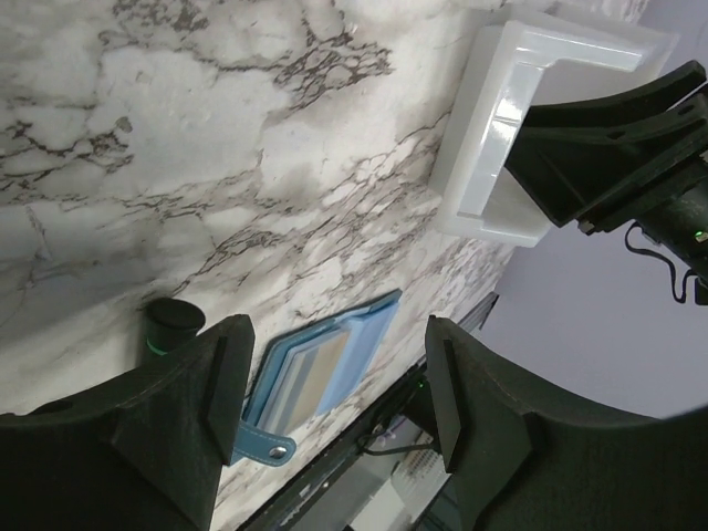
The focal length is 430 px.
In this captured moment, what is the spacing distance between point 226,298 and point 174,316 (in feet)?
0.123

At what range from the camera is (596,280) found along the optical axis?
72.0 cm

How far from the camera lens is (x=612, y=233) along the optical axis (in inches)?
26.73

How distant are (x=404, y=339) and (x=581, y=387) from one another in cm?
50.8

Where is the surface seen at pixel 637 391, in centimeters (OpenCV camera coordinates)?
(48.3, 20.7, 74.0)

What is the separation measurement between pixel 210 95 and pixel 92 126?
0.116 feet

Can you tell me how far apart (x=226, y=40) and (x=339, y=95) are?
2.36 inches

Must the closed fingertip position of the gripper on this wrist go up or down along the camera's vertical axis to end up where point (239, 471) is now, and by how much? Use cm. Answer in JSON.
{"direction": "down", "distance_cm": 12.4}

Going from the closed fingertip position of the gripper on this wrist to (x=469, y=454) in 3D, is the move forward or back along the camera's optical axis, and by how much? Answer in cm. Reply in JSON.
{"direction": "back", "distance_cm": 5.4}

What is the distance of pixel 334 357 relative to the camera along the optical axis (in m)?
0.300

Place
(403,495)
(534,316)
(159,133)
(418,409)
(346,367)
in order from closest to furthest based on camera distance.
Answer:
(159,133) < (346,367) < (418,409) < (534,316) < (403,495)

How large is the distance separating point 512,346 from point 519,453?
854 millimetres

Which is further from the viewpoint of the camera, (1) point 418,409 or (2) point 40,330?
(1) point 418,409

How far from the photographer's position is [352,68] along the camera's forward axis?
17.3 centimetres

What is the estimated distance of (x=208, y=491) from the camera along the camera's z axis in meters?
0.105

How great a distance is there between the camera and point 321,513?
0.633m

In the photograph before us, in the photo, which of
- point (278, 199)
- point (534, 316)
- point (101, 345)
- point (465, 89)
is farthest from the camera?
point (534, 316)

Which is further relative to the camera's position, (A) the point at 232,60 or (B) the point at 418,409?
(B) the point at 418,409

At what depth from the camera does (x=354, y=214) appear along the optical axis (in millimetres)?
239

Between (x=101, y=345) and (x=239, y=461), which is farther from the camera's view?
(x=239, y=461)

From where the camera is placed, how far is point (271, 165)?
167 millimetres

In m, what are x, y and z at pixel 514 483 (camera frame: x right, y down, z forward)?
(0.025, 0.034, 0.068)

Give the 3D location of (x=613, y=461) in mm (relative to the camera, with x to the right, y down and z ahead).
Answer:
(28, 21, 47)

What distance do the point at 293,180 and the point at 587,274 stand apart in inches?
26.95

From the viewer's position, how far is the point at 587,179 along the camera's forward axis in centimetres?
27.1

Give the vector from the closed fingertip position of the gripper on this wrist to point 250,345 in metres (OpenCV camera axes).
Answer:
(-0.029, 0.006, -0.003)

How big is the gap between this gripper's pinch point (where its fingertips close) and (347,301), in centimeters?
14.7
